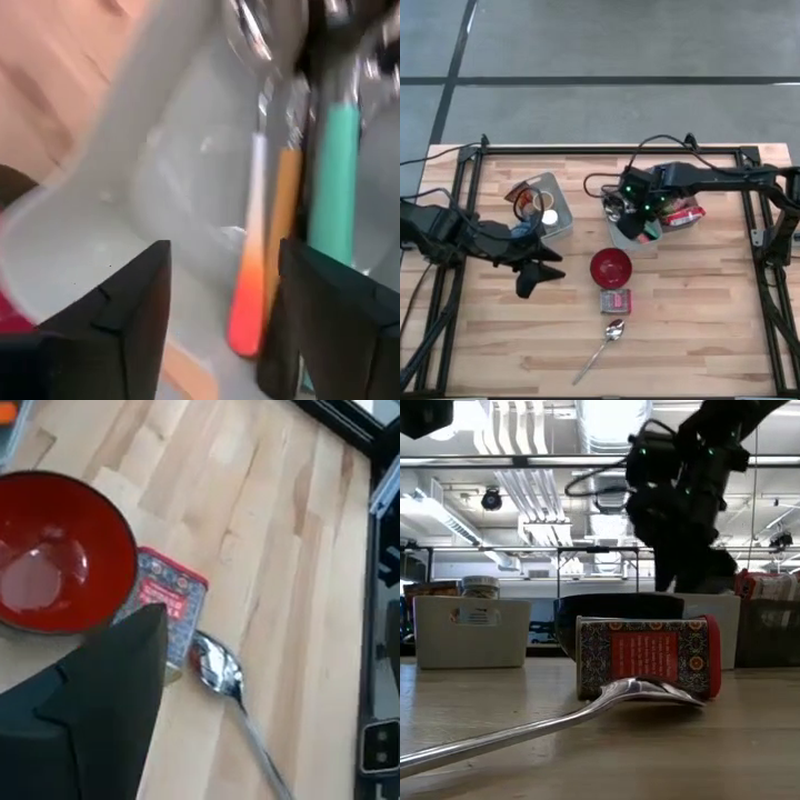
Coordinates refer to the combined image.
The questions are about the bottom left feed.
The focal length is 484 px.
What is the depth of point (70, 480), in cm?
33.1
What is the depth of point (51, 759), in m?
0.054
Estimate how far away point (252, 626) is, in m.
0.440
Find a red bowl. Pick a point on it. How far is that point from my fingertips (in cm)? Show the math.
Where the fingertips would meet: at (280, 621), depth ≈ 11.0 cm
Red bowl: at (44, 550), depth ≈ 32.8 cm
Ahead = object depth - fingertip depth = 32.8 - 11.0 = 21.8 cm
Right of the fingertips ≈ -14.1 cm
Down from the fingertips ≈ -1.0 cm
Total distance = sqrt(ahead^2 + right^2 + down^2) = sqrt(21.8^2 + (-14.1)^2 + (-1.0)^2) = 26.0 cm
